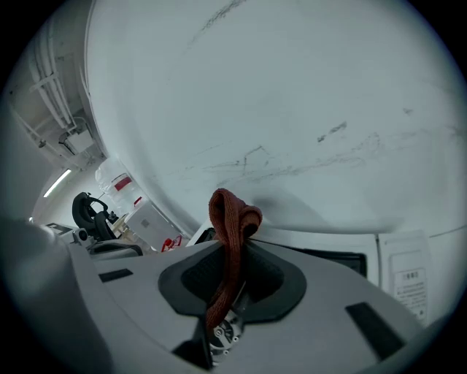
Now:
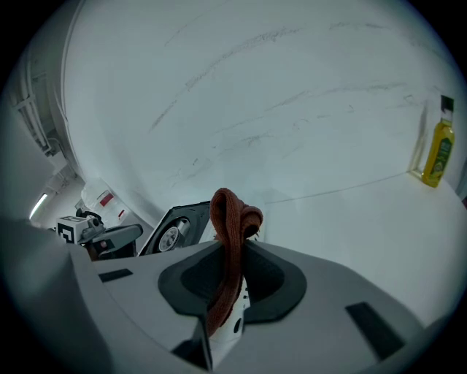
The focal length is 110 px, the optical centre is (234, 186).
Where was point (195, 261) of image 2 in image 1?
on the gripper
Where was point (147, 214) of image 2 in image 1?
[165, 206]
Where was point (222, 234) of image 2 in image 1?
on the gripper
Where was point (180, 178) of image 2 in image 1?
[247, 173]
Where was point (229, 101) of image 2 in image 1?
out of view
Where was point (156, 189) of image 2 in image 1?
[181, 184]
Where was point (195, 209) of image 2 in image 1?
hidden
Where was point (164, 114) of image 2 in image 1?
out of view
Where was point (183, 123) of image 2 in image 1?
out of view
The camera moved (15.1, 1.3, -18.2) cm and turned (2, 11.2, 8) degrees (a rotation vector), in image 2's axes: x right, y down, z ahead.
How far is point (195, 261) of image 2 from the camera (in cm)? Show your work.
Same point in image 1: it moves with the camera, so can't triangulate
Depth ≈ 6.2 cm
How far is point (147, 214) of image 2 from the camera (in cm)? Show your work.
Same point in image 1: (165, 206)
Lens distortion: too large to triangulate
Depth ≈ 71.5 cm
